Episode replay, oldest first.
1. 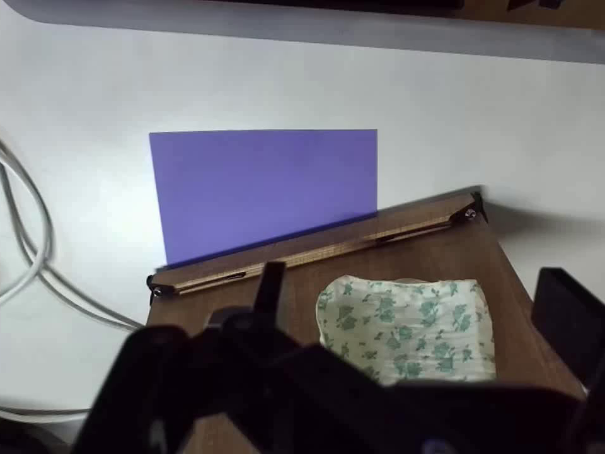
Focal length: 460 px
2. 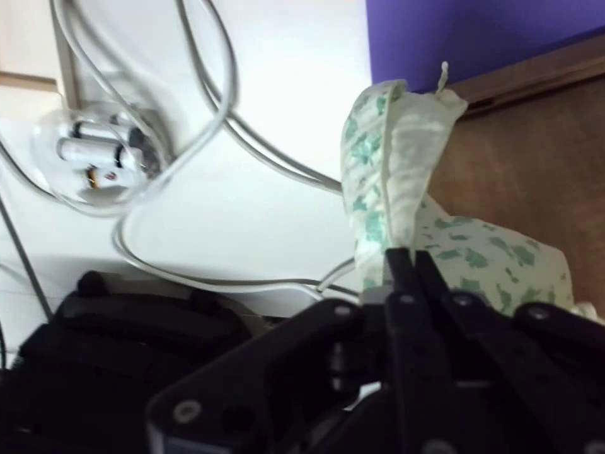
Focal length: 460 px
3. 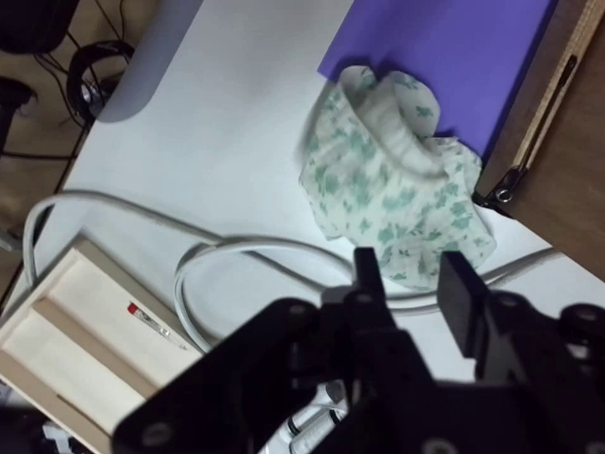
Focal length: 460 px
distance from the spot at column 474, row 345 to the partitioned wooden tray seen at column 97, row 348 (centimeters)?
about 46.2 cm
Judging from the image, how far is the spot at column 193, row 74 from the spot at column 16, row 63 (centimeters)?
about 122.6 cm
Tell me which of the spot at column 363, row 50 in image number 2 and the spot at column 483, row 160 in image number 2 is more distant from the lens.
the spot at column 363, row 50 in image number 2
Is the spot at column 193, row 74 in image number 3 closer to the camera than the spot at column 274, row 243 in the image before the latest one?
yes
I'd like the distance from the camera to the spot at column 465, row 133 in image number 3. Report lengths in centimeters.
about 38.5 cm
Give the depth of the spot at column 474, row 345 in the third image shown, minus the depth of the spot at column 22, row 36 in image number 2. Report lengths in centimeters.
-36.0 cm
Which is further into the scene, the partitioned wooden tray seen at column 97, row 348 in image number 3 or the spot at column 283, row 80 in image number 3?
the partitioned wooden tray seen at column 97, row 348 in image number 3
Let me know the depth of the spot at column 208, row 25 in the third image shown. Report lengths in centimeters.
about 38.6 cm
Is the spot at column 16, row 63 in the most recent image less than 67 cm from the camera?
no
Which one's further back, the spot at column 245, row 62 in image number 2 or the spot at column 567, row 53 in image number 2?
the spot at column 245, row 62 in image number 2
